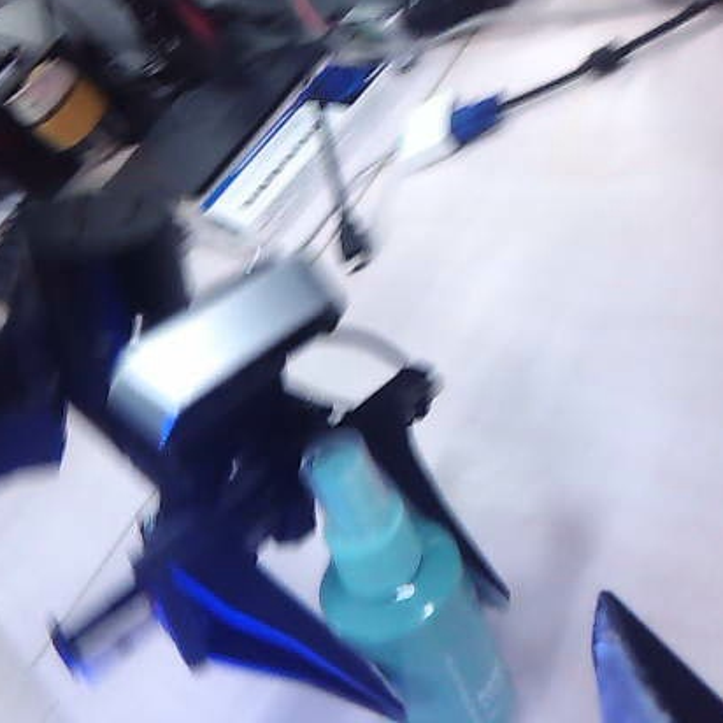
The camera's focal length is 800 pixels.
Sideways direction to move the gripper toward the sprayer? -> right
Would the fingertips overshoot the level of the sprayer were the gripper moved 60 mm forward along its axis? (yes/no) -> no
From what you can see on screen, is the lid up or down from the sprayer? -> up
After the gripper moves 70 mm in its pointing direction, are the fingertips short of the point level with the lid? (yes/no) -> yes
